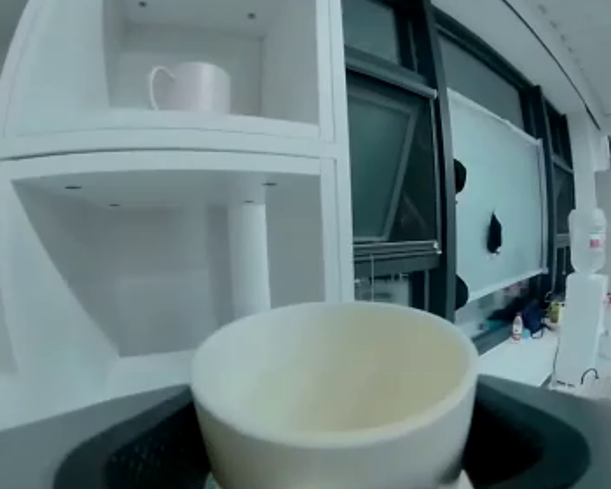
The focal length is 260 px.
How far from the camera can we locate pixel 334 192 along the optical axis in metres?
0.241

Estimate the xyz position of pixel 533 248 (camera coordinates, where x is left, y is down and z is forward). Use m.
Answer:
(-1.961, 0.018, 1.817)

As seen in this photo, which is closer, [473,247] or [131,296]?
[131,296]

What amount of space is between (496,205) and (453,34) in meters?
1.235

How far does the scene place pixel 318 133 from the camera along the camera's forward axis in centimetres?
23.5

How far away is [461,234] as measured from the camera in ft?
4.438

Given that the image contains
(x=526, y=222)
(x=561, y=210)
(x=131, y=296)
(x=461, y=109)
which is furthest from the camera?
(x=561, y=210)

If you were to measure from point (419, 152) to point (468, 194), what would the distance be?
472 millimetres

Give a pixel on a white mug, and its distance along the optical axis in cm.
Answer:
(191, 86), 25.6 cm

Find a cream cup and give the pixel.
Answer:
[336, 460]

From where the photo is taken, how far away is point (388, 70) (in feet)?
3.326

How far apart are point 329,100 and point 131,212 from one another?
39.6 centimetres

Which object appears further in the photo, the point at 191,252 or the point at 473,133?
the point at 473,133

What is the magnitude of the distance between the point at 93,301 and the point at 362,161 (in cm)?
105.1

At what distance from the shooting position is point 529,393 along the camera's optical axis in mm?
50

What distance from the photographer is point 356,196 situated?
109.1cm

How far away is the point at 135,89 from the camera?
0.379m

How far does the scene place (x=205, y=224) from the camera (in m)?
0.496

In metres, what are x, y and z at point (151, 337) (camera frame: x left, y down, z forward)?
(0.296, 0.174, 0.449)
